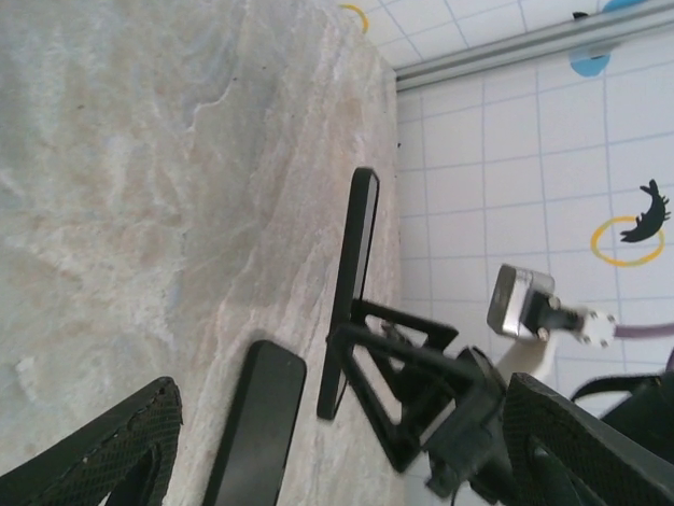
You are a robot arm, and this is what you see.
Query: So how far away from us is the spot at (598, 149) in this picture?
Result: 57.4 cm
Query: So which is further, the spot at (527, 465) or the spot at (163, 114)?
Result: The spot at (163, 114)
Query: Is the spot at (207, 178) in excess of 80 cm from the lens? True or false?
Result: False
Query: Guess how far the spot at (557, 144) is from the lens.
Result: 60.0 cm
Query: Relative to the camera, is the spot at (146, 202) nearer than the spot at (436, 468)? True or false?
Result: False
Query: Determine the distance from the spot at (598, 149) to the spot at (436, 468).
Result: 54.0 cm
